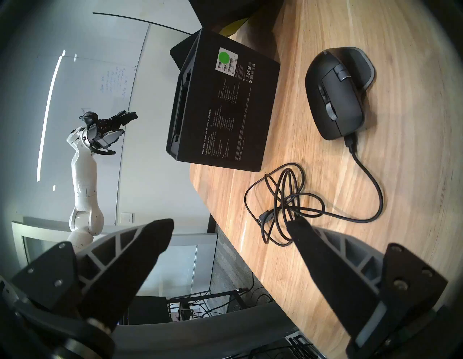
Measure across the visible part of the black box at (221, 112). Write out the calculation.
Real size: about 20.6 cm
Opposite edges: (211, 165), (235, 41)
Size in the image = sqrt((235 - 211)^2 + (165 - 41)^2) = 126 px
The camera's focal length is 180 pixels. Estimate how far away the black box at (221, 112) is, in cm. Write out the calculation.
Depth = focal length * real size / size in the image = 180 * 20.6 / 126 = 29.4 cm
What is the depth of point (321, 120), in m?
0.190
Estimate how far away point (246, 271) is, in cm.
161.4
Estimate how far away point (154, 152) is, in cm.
195.5
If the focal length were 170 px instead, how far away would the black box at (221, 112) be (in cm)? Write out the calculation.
Depth = focal length * real size / size in the image = 170 * 20.6 / 126 = 27.8 cm
